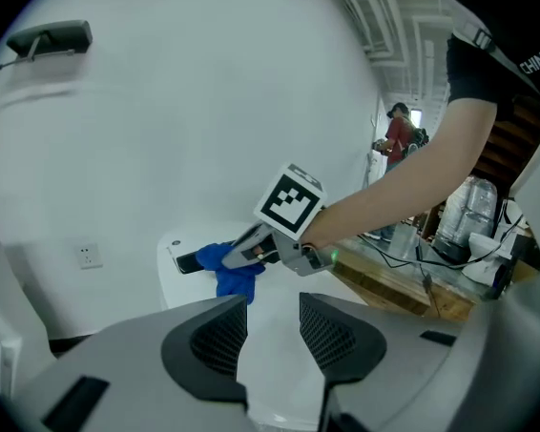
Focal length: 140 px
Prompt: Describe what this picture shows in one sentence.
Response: A person's arm reaches in with a handheld device holding a blue cloth over a white surface, with a gripper's dark jaws in the foreground and another person standing in the background.

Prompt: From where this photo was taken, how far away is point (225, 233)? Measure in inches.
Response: 18.3 inches

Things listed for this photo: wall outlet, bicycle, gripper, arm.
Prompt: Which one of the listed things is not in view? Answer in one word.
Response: Bicycle

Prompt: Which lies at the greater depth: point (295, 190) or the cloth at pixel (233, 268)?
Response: the cloth at pixel (233, 268)

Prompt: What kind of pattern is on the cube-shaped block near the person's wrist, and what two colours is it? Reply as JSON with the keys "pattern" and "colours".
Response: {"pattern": "square blocky marker", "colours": ["black", "white"]}

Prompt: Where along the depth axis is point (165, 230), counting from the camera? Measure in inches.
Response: 17.1 inches

